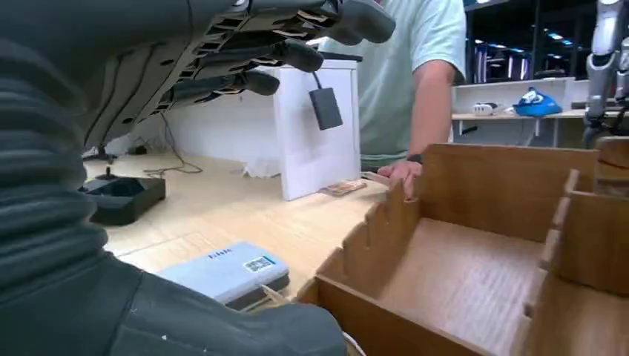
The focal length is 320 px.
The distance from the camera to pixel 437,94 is seven hundred twenty-one millimetres.
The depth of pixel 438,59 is seven hundred forty-eight millimetres.
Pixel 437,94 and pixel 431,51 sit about one hundred twenty millimetres from each other.
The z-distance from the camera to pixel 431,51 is seven hundred sixty-one millimetres.
